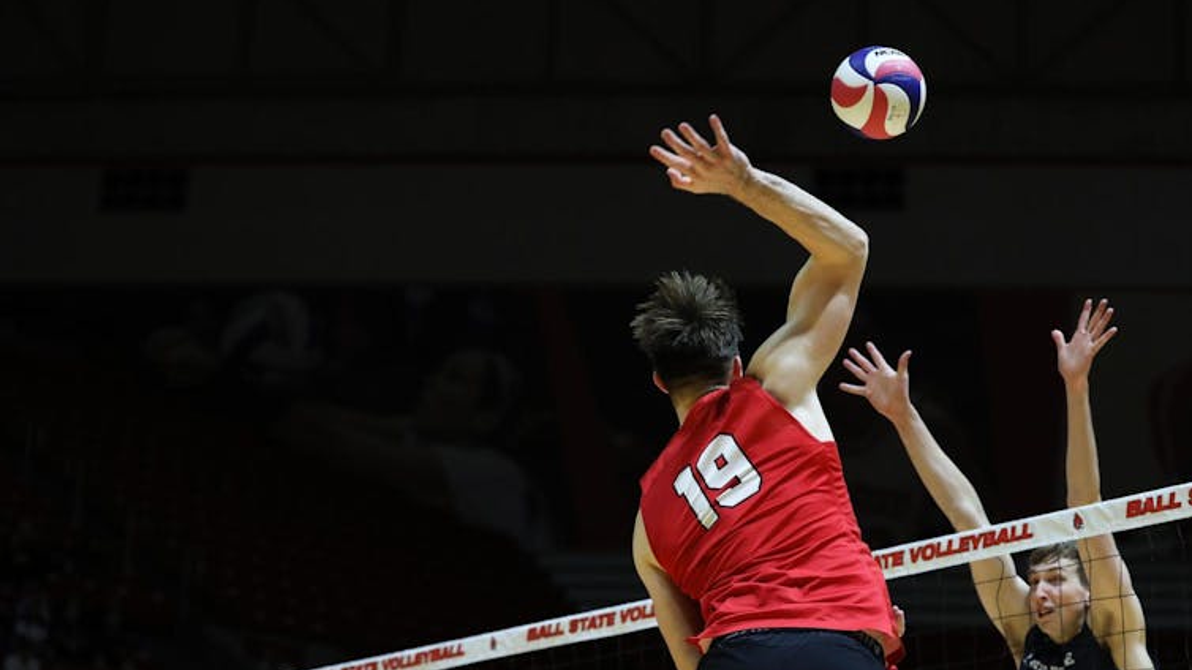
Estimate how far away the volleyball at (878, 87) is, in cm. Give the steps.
Opposite edges: (830, 93), (927, 93)
Physical span ≈ 27.7 cm
Span in pixels = 927 - 830 = 97 px
Focal length ≈ 4000 px
Distance = focal length * physical span / span in pixels = 4000 * 27.7 / 97 = 1142.3 cm
